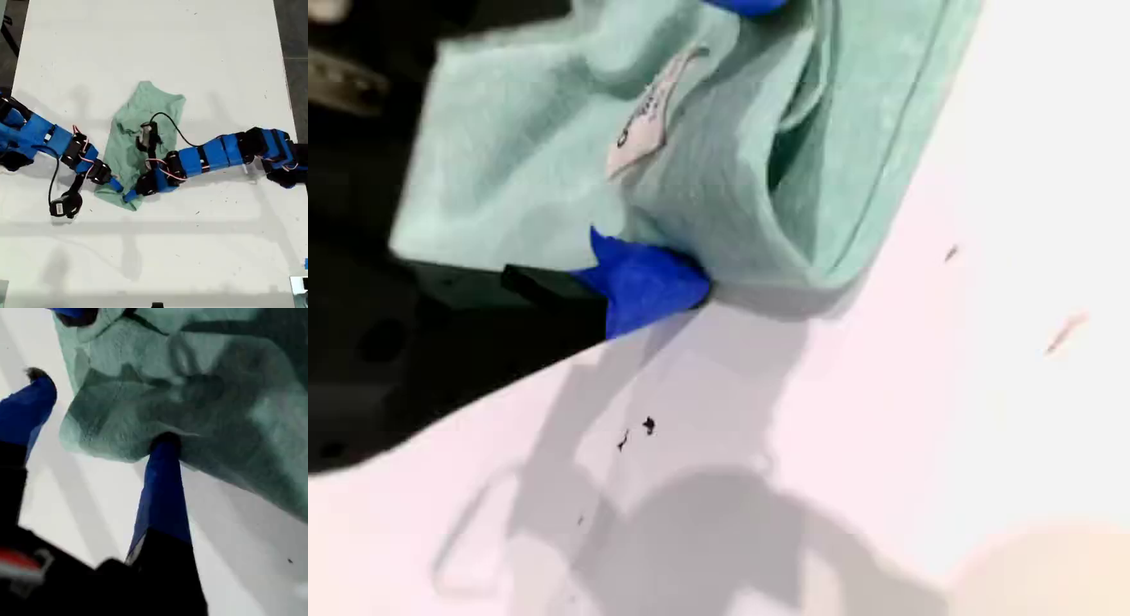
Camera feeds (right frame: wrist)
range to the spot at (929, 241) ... 10.9 cm.
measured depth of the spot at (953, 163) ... 11.1 cm.
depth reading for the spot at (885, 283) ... 11.0 cm.
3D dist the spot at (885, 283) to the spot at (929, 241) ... 1.2 cm.
